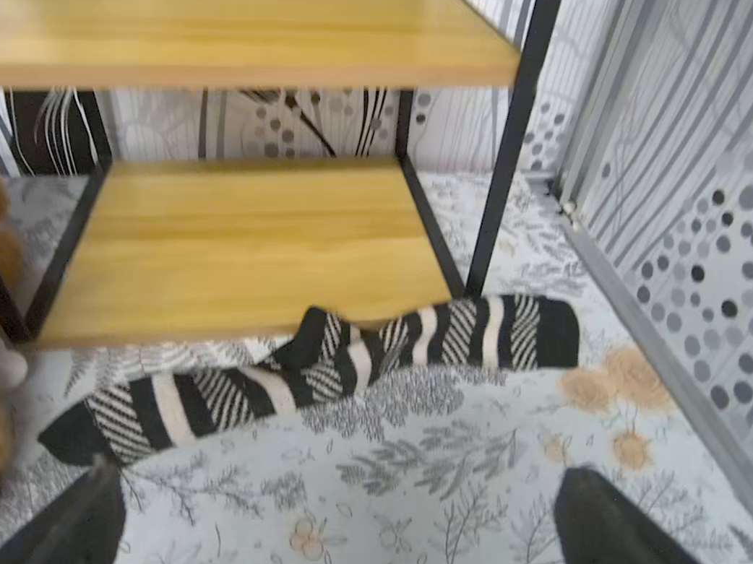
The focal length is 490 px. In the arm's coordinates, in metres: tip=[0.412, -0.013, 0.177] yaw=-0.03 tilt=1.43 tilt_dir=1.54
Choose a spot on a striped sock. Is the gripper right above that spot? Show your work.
Striped sock: at (329, 370)
Going straight down, the gripper lands: below the picture
Error right in the picture ≈ -0.002 m
Error up in the picture ≈ 0.135 m
Picture right, in the arm's axes = (cos(yaw), sin(yaw)) = (cos(-0.03), sin(-0.03)) = (1.000, -0.030)
Picture up, in the arm's axes = (-sin(yaw), cos(yaw)) = (0.030, 1.000)
Move = error right × picture right + error up × picture up = -0.002 × (1.000, -0.030) + 0.135 × (0.030, 1.000) = (0.002, 0.135) m
New position = tip + move = (0.412, -0.013) + (0.002, 0.135) = (0.414, 0.122) m
Length of the move = √(0.002² + 0.135²) = 0.135 m
Lined up (within 0.02 m)? 0.135 ≥ 0.02, so no
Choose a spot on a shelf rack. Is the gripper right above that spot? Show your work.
Shelf rack: at (208, 25)
Going straight down, the gripper lands: below the picture
Error right in the picture ≈ -0.076 m
Error up in the picture ≈ 0.222 m
Picture right, in the arm's axes = (cos(yaw), sin(yaw)) = (cos(-0.03), sin(-0.03)) = (1.000, -0.030)
Picture up, in the arm's axes = (-sin(yaw), cos(yaw)) = (0.030, 1.000)
Move = error right × picture right + error up × picture up = -0.076 × (1.000, -0.030) + 0.222 × (0.030, 1.000) = (-0.069, 0.224) m
New position = tip + move = (0.412, -0.013) + (-0.069, 0.224) = (0.343, 0.211) m
Length of the move = √((-0.069)² + 0.224²) = 0.234 m
Lined up (within 0.02 m)? 0.234 ≥ 0.02, so no
